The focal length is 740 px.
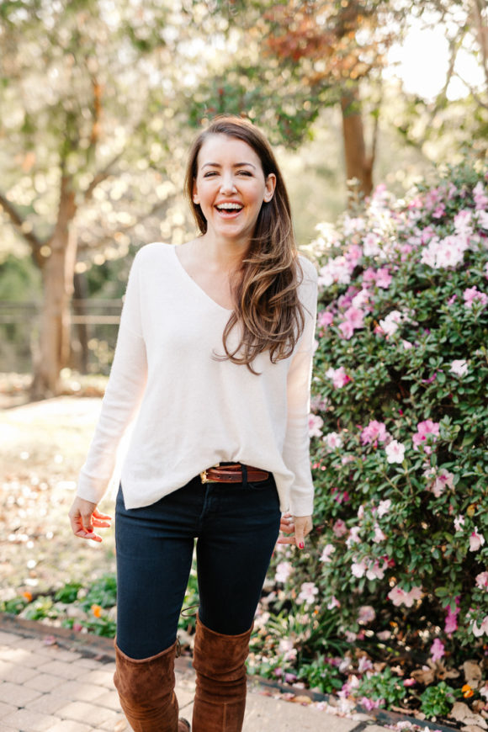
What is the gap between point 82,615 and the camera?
394cm

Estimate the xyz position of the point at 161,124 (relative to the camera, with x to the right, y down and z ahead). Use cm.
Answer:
(-128, -374, 1148)

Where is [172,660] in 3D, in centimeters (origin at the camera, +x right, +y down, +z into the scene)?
(-20, 83, 209)

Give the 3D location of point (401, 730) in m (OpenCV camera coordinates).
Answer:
(0.58, 1.35, 2.75)

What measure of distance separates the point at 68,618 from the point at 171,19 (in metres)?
8.06

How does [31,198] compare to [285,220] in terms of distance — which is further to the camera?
[31,198]

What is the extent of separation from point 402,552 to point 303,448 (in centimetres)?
90

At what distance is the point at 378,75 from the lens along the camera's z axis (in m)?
6.33

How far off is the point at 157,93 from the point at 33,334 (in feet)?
31.1

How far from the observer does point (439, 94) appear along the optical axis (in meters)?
4.82

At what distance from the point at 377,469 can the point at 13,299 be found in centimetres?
2444

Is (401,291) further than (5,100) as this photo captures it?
No

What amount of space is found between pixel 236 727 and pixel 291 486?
73 cm

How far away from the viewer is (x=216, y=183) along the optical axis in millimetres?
2078

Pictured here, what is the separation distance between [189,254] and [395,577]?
173 cm

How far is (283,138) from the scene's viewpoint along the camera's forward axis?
20.5 ft

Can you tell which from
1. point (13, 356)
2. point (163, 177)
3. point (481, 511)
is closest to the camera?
point (481, 511)

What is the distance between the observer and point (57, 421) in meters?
9.93

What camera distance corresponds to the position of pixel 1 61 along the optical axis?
33.7 ft

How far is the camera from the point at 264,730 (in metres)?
2.76

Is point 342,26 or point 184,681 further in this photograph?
point 342,26

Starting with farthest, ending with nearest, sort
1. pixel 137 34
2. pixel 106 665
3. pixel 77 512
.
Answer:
pixel 137 34, pixel 106 665, pixel 77 512

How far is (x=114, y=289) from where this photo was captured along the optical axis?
75.0ft
